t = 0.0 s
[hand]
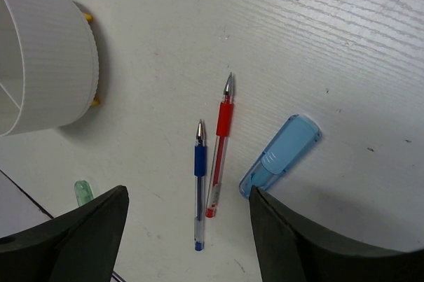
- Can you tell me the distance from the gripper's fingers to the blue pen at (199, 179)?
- roughly 12.0 cm
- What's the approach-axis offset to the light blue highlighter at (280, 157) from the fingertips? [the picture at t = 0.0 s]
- roughly 5.8 cm
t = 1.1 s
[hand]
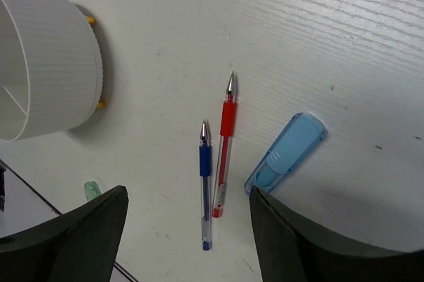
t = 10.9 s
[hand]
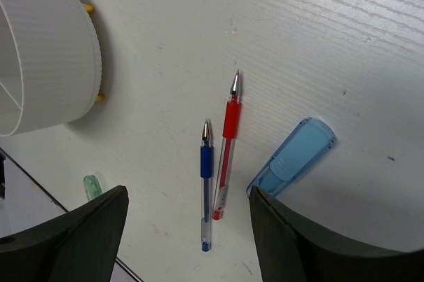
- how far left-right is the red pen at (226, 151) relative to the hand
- right by 2.8 cm
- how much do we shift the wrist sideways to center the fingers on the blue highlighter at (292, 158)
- right by 7.3 cm
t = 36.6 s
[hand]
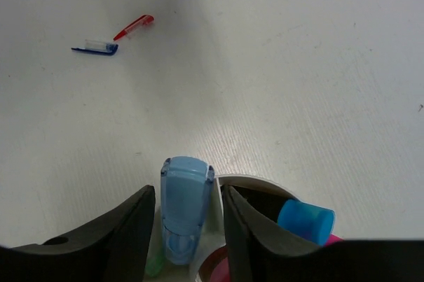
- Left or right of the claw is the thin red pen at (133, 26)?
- left
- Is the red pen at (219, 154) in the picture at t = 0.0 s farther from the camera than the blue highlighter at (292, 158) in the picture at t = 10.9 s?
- yep
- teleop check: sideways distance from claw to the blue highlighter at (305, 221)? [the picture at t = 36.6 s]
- right by 7.6 cm
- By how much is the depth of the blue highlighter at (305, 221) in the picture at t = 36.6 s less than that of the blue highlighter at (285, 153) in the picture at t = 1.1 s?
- 2.9 cm
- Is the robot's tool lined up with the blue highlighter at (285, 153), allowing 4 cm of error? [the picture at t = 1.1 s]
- nope
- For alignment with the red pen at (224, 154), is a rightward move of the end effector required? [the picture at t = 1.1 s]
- yep
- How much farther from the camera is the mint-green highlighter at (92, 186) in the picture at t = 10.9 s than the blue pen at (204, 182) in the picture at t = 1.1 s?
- 9.7 cm
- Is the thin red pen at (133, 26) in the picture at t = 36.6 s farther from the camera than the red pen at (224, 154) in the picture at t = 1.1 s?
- yep
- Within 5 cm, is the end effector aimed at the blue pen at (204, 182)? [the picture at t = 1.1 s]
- nope
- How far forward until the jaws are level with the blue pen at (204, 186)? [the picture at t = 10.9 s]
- roughly 6.6 cm
